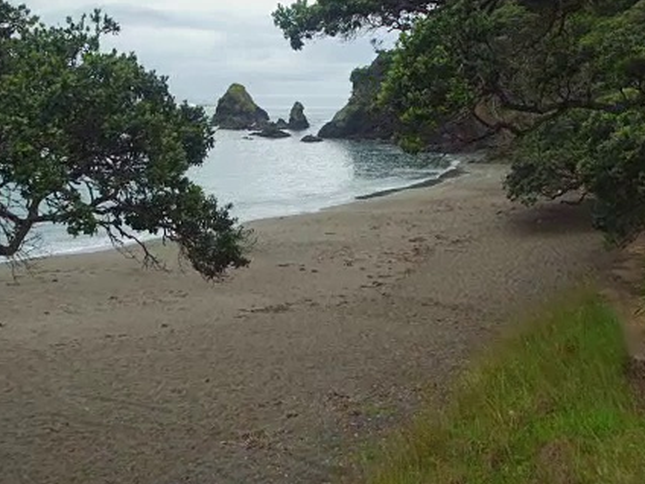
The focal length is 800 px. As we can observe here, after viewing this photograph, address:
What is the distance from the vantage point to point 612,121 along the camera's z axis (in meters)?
15.0

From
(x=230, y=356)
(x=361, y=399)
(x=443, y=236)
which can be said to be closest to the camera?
(x=361, y=399)

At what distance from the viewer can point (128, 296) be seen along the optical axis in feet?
60.9

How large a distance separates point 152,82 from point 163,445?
15.2ft

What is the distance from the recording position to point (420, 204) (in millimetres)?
33913

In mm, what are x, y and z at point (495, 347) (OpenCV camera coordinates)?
(2130, 1308, 10078)

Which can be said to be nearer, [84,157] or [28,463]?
[84,157]

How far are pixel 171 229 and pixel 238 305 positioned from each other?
963 centimetres

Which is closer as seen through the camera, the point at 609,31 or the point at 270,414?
the point at 270,414

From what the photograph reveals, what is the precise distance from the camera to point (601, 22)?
17830mm

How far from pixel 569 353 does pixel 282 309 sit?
927cm

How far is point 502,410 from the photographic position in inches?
278

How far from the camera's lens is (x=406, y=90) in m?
11.6

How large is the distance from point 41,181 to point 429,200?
30.3 meters

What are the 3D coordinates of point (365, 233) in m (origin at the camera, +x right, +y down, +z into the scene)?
(1.42, -0.28, 26.61)

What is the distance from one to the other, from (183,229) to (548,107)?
7712 mm

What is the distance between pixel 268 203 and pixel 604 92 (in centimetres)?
2663

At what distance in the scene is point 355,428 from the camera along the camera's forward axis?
32.1 ft

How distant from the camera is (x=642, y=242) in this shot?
1714cm

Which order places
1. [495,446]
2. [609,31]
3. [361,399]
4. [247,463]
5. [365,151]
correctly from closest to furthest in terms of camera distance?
1. [495,446]
2. [247,463]
3. [361,399]
4. [609,31]
5. [365,151]

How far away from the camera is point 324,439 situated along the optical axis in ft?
31.2

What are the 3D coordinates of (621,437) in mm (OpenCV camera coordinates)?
(2202, 1444, 6077)
